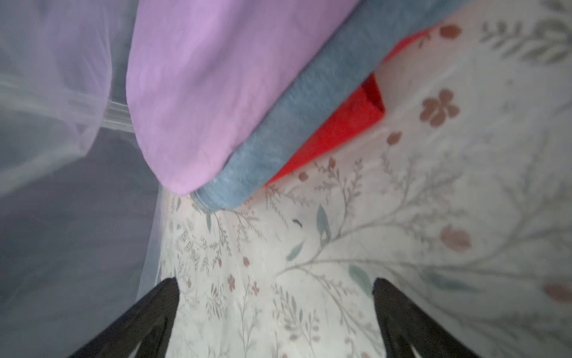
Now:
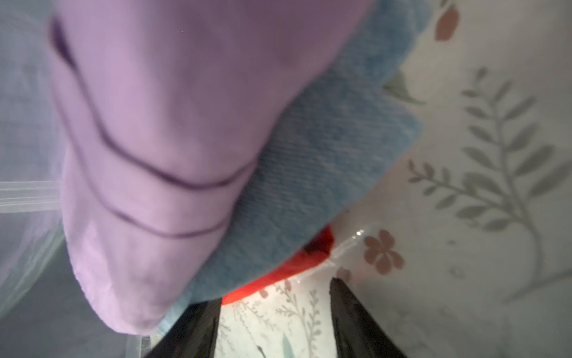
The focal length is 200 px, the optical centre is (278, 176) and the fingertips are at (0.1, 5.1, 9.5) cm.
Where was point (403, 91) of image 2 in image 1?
out of view
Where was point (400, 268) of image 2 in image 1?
[454, 117]
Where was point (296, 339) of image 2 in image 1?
[332, 206]
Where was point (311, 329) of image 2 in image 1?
[351, 193]
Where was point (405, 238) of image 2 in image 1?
[465, 90]
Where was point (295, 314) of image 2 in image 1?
[335, 185]
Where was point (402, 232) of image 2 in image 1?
[462, 85]
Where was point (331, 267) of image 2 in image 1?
[382, 134]
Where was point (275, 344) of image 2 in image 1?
[308, 218]
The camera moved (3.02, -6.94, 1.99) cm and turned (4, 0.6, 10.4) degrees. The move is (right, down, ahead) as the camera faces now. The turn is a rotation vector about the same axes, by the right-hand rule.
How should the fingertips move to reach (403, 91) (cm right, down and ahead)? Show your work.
Same point in image 1: out of view, so can't triangulate
Depth ≈ 7.9 cm
Right of the camera ≈ 5.0 cm
Down from the camera ≈ -3.1 cm
Offset = (right, down, depth) - fingertips = (5.0, -3.1, 7.9) - (0.1, 5.1, 9.5) = (4.9, -8.2, -1.6) cm
Between the fingers? no
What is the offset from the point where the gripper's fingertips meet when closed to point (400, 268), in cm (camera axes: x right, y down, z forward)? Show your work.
Same point in image 1: (454, 117)
Lens distortion: small
Corrected for the turn = (454, 117) rotated by (-4, -0.6, -10.4) degrees = (435, 103)
Disparity in y = 103 - 268 = -165 px
Pixels from centre = 103 - 176 = -73 px
Depth = (focal length · move down - pixels from centre · move ahead) / disparity = (200 · (-6.94) - (-73) · 1.99) / (-165) = (-1388 - (-145.27)) / (-165) = -1242.73 / (-165) = 7.5 cm
Right of the camera ≈ 4.6 cm
Down from the camera ≈ 3.2 cm
Offset = (right, down, depth) - fingertips = (4.6, 3.2, 7.5) - (0.1, 5.1, 9.5) = (4.5, -1.9, -2.0) cm
Between the fingers? no
